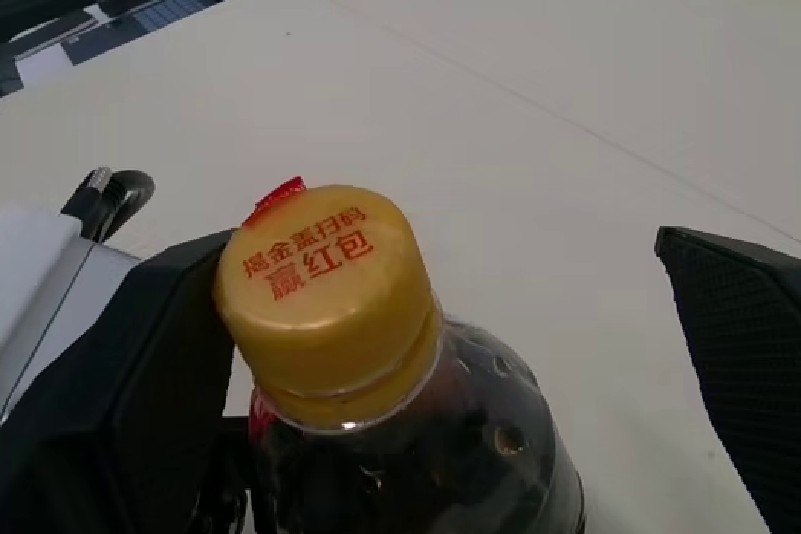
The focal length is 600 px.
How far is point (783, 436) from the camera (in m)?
0.07
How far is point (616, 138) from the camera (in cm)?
34.7
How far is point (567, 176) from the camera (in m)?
0.33
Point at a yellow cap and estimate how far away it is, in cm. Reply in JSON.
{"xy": [323, 299], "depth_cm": 7.5}
